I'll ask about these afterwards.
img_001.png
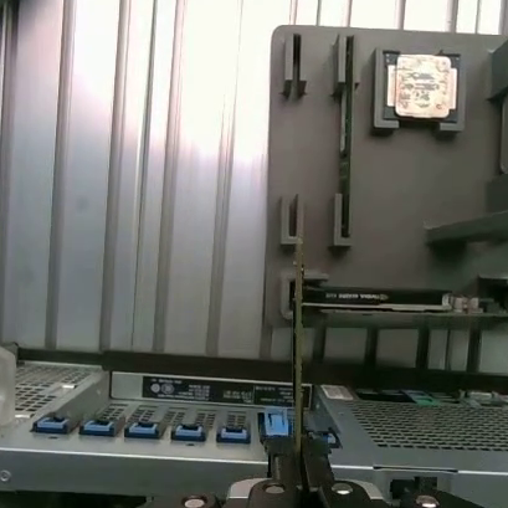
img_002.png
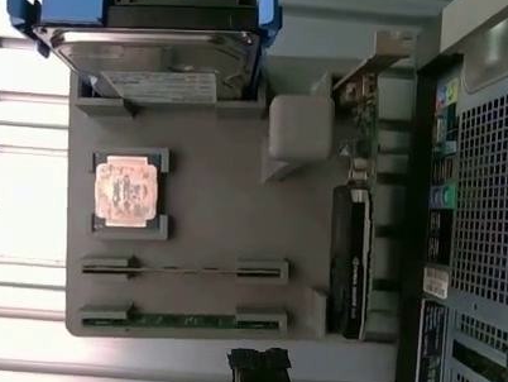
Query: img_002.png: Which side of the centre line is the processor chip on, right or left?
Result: left
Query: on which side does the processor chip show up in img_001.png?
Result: right
